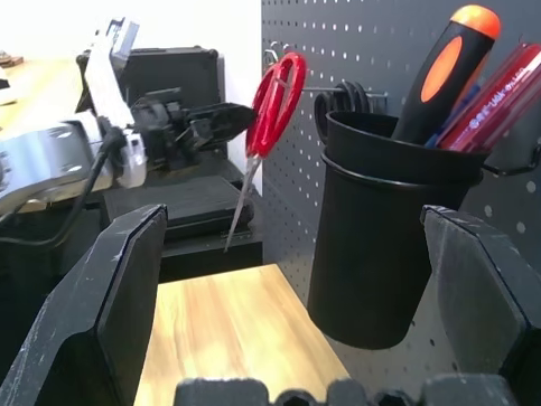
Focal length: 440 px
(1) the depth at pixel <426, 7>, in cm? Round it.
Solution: 30
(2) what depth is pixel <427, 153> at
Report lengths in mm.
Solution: 195
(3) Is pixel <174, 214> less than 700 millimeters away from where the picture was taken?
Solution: No
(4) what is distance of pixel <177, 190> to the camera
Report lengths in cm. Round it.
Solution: 112
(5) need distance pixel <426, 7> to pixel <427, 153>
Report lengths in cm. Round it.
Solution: 16
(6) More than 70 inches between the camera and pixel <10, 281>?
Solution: No
